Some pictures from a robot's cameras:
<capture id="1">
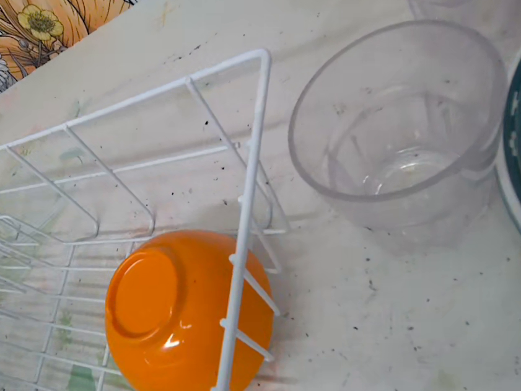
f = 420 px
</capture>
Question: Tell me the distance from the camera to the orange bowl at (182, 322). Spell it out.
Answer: nine inches

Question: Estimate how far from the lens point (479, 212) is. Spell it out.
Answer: ten inches

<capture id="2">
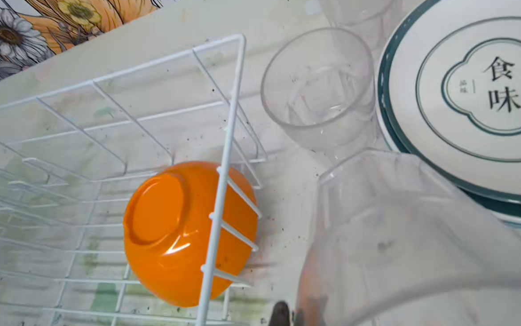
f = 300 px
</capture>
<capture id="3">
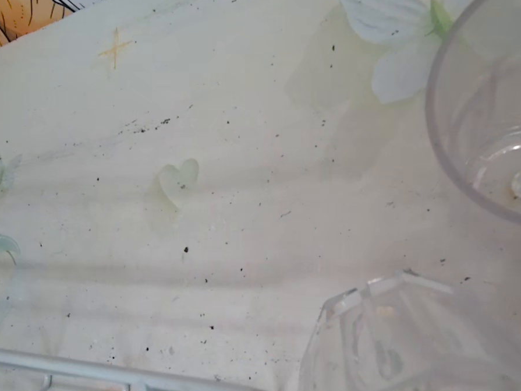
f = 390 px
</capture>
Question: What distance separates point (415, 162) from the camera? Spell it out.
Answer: nine inches

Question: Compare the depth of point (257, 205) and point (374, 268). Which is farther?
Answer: point (257, 205)

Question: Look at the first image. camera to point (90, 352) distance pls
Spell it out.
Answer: thirteen inches

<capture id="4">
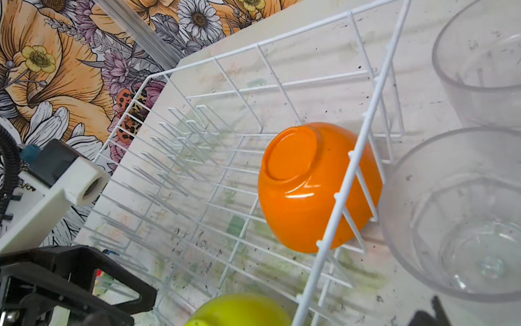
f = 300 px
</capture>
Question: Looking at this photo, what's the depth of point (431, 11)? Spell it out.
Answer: fourteen inches

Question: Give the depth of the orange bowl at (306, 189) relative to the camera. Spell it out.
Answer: nine inches

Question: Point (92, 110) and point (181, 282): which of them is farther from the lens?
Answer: point (92, 110)

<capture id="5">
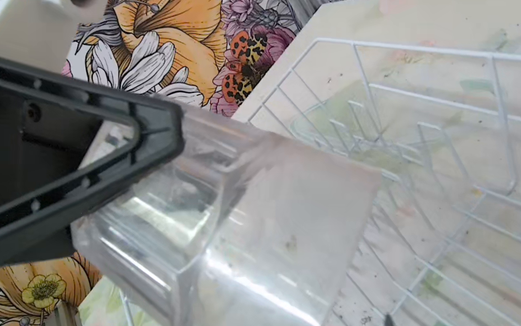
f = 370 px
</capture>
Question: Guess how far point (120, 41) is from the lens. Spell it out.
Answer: twenty-four inches

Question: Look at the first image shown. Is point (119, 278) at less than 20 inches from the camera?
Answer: yes

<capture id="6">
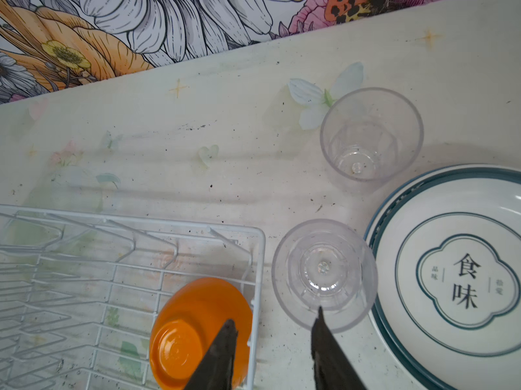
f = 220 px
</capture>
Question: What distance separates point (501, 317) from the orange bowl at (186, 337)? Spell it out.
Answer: eleven inches

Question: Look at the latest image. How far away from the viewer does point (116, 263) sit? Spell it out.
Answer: thirteen inches

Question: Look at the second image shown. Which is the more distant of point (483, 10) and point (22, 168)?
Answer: point (22, 168)

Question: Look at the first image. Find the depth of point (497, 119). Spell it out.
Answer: seven inches

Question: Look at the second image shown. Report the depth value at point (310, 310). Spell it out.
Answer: three inches

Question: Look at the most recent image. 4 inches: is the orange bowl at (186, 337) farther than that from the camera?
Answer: yes

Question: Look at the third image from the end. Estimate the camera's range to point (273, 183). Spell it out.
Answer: ten inches

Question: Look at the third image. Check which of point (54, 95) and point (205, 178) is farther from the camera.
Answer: point (54, 95)

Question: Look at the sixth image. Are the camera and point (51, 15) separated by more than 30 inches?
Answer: no

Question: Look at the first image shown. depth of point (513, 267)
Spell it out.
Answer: ten inches

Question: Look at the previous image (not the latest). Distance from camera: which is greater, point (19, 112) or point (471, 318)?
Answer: point (471, 318)

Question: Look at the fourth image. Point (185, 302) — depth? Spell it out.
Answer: fourteen inches

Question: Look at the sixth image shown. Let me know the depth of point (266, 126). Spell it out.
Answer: thirteen inches

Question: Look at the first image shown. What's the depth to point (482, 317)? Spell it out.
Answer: nine inches

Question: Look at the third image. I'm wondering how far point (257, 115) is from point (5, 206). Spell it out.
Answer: ten inches

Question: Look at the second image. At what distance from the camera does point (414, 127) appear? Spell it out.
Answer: eight inches

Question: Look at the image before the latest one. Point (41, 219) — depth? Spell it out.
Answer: four inches

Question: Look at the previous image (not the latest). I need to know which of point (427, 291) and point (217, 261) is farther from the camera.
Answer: point (427, 291)

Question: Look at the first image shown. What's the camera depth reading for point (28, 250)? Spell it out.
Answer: seventeen inches

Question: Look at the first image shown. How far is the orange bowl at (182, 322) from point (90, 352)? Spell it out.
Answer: seven inches

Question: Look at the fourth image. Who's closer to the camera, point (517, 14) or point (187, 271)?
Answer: point (517, 14)

